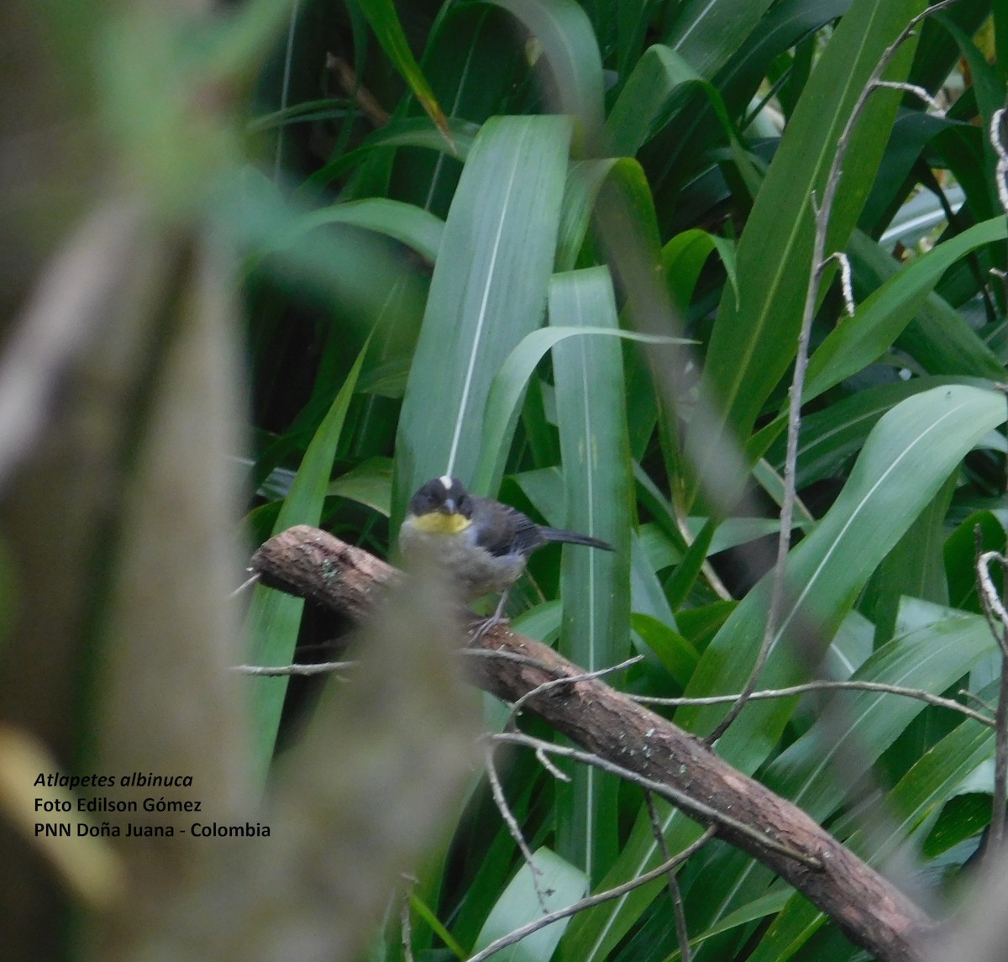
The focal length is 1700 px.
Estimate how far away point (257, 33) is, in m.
0.286
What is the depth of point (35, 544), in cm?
29.5
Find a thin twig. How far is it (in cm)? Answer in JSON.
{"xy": [817, 689], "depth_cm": 54.2}
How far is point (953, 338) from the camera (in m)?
0.791
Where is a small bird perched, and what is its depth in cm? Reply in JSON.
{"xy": [475, 538], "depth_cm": 64.7}
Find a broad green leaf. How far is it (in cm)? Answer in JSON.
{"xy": [600, 519], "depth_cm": 61.3}
